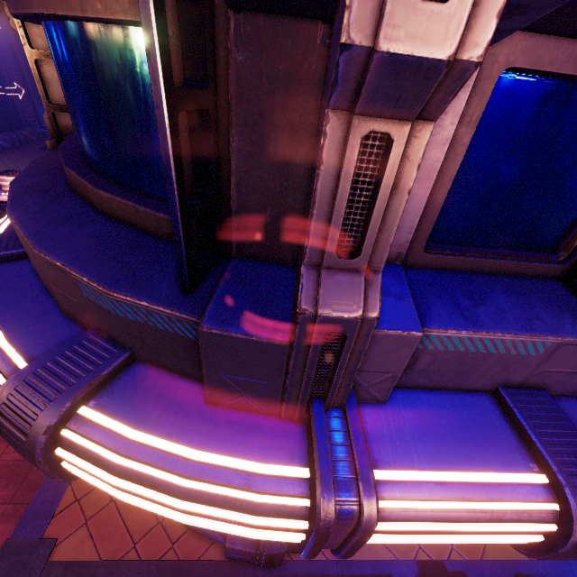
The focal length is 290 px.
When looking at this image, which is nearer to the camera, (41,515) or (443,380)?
(443,380)

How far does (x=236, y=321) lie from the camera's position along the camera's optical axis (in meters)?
1.62

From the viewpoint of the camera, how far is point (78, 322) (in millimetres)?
2467

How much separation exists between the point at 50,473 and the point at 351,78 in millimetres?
2727

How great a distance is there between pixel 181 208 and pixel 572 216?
9.25 feet

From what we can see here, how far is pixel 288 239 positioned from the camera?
1799 mm

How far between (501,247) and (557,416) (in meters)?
1.33

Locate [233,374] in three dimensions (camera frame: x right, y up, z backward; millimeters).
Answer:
(-338, -533, -1786)

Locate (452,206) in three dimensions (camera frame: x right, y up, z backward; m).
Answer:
(1.21, 0.61, -2.13)

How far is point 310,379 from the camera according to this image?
1690mm

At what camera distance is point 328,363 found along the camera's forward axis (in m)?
1.69

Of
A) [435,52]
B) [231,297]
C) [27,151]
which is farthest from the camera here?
[27,151]

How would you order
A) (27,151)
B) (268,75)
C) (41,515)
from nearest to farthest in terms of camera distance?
(268,75) < (41,515) < (27,151)

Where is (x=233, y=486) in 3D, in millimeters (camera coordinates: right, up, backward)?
(-318, -1154, -1682)

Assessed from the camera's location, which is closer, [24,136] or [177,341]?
[177,341]

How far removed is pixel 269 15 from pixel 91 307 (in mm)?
2113

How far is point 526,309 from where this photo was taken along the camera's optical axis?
210 cm

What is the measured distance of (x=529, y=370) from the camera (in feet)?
7.20

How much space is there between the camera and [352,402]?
75.5 inches

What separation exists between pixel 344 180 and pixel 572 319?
2154mm

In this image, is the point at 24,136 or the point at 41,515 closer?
the point at 41,515

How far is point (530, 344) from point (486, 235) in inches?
34.0

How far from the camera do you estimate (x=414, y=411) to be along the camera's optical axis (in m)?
2.15
